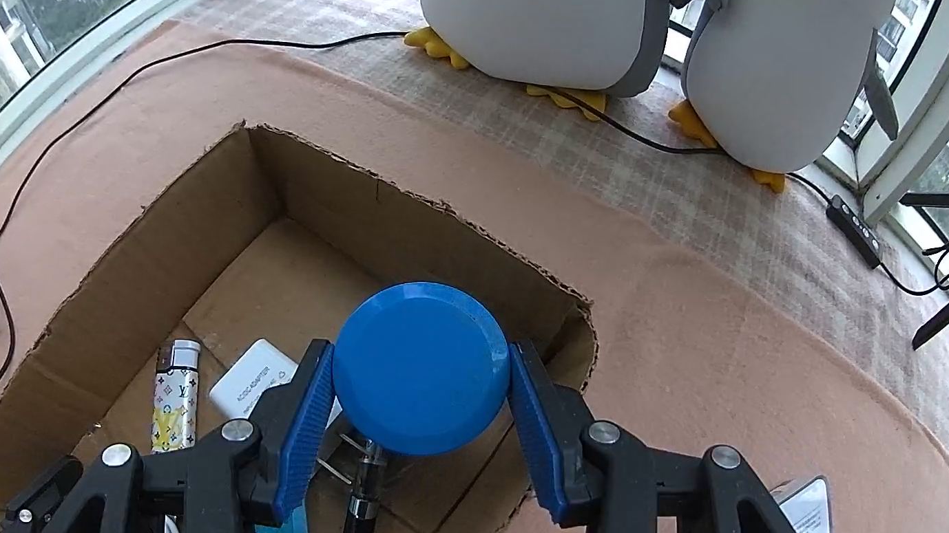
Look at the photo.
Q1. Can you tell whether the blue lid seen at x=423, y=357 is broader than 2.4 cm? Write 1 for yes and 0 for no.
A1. 1

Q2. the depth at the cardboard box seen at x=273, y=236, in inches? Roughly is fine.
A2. 8

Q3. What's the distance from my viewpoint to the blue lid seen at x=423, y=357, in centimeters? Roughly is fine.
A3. 11

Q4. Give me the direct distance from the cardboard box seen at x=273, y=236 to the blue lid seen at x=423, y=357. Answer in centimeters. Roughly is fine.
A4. 13

